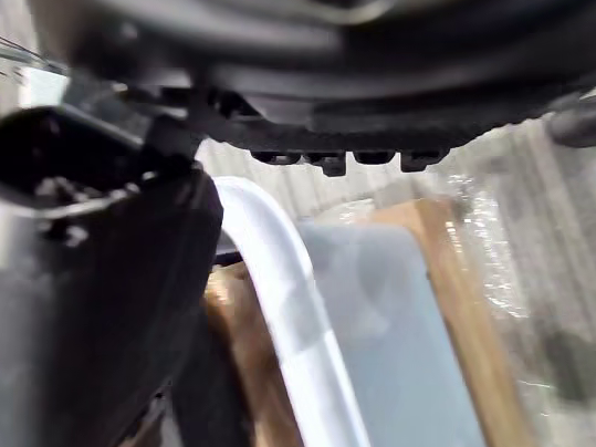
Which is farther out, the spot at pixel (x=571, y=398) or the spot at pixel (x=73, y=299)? The spot at pixel (x=571, y=398).
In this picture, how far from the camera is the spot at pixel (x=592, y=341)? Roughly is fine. 501 millimetres.
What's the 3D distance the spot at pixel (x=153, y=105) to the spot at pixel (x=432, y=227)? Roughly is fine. 531 millimetres.
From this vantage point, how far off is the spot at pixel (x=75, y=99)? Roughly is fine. 53 millimetres.
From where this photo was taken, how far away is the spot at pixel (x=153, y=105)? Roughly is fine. 57 millimetres.
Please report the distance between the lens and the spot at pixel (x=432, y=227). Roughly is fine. 529 millimetres.
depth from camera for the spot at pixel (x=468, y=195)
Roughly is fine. 587 millimetres.
